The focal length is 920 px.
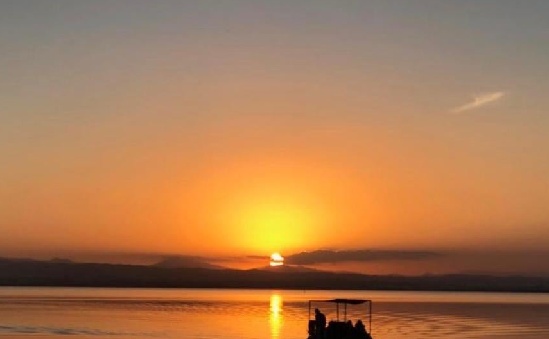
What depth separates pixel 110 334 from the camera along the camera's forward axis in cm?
7390

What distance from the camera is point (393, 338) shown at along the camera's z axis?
71.5 metres

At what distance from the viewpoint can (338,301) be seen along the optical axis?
58.0m

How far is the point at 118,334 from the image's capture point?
242ft
